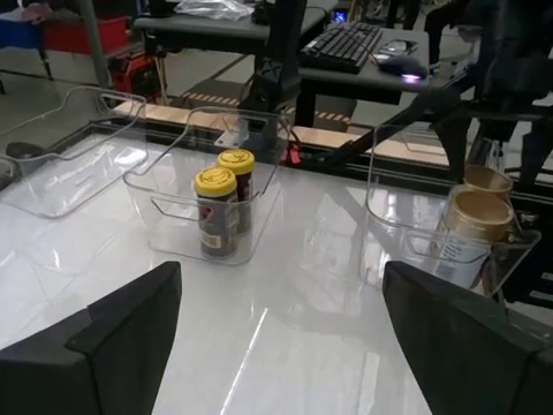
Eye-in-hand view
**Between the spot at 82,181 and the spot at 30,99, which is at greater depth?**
The spot at 30,99

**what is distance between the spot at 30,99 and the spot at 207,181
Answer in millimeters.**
3589 millimeters

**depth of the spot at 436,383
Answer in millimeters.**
84 millimeters

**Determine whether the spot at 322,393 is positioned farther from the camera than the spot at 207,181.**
No

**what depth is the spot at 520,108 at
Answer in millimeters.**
421 millimeters

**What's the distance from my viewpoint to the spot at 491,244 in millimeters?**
388 millimeters

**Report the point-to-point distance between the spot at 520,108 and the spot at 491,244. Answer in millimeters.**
155 millimeters

